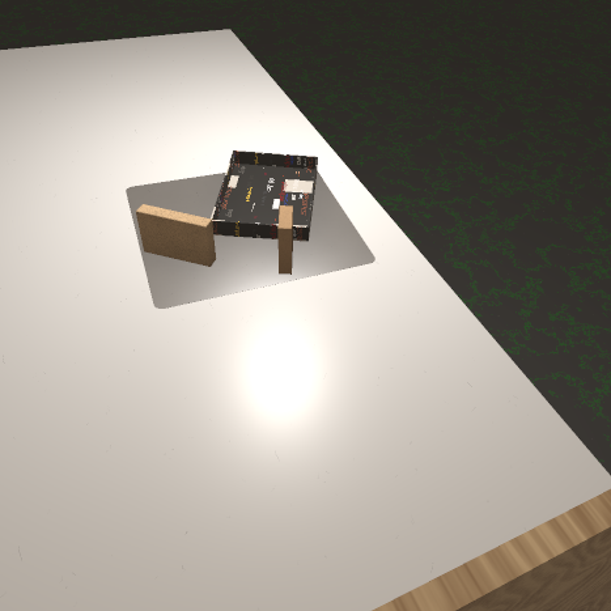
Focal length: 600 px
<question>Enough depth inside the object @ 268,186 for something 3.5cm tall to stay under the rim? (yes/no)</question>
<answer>no</answer>
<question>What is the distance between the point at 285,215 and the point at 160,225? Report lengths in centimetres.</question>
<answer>16.9</answer>
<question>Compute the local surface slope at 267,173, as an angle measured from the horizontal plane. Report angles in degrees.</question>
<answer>1</answer>
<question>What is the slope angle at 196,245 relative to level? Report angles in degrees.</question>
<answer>90</answer>
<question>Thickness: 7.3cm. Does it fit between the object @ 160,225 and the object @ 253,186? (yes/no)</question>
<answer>no</answer>
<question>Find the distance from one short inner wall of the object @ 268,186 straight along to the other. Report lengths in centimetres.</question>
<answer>19.4</answer>
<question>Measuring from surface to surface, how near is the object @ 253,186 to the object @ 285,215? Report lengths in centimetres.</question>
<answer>2.5</answer>
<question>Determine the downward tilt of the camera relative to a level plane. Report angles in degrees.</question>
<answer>45</answer>
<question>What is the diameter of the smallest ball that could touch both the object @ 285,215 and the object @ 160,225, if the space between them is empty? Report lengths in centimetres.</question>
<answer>8.8</answer>
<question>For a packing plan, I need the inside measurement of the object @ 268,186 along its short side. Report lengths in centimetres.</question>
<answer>13.8</answer>
